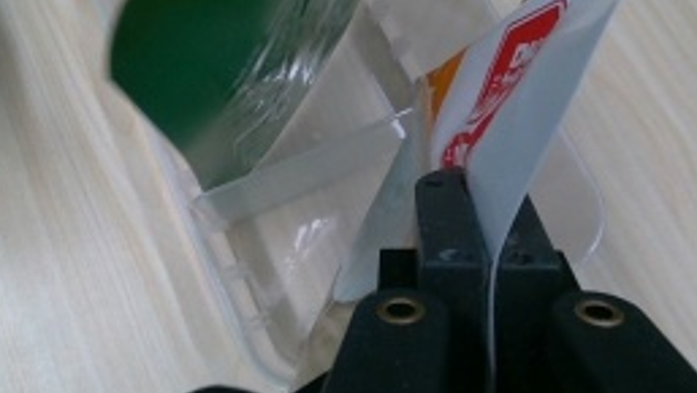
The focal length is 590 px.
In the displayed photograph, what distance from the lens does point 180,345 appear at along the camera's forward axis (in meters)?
0.28

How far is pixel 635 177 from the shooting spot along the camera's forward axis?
318 mm

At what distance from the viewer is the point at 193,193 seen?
30.0cm

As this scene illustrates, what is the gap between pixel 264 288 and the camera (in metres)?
0.29

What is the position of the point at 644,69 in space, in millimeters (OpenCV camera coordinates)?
(179, -77, 337)

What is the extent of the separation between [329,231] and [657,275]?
0.580ft

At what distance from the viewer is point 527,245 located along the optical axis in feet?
0.27

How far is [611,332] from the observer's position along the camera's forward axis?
6.4 cm

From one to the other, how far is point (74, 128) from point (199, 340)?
4.84 inches

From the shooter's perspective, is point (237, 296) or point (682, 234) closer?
point (237, 296)

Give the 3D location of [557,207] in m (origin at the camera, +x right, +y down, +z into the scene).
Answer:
(0.084, 0.004, 0.230)

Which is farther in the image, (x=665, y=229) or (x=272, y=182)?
(x=665, y=229)

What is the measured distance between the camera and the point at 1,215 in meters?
0.29

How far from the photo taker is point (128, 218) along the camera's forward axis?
295 mm

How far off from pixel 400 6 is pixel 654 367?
0.912 feet

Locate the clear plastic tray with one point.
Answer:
(237, 253)

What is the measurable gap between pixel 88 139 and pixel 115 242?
0.06m

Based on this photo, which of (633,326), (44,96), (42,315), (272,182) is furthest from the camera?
(44,96)
